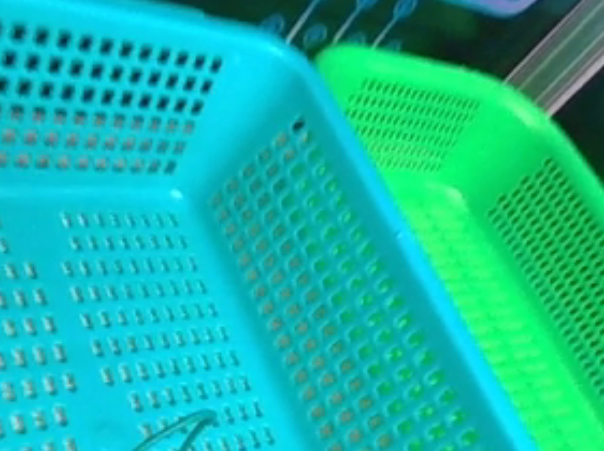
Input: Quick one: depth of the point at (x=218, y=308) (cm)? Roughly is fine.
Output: 46 cm.
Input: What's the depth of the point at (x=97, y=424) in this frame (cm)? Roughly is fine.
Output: 38 cm.
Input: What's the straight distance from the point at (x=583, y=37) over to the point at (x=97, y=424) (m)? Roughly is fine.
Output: 0.48 m.
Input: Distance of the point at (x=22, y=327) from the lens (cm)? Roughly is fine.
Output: 39 cm.
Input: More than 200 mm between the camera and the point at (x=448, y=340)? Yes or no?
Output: Yes.
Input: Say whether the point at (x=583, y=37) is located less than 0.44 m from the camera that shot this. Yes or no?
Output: No.
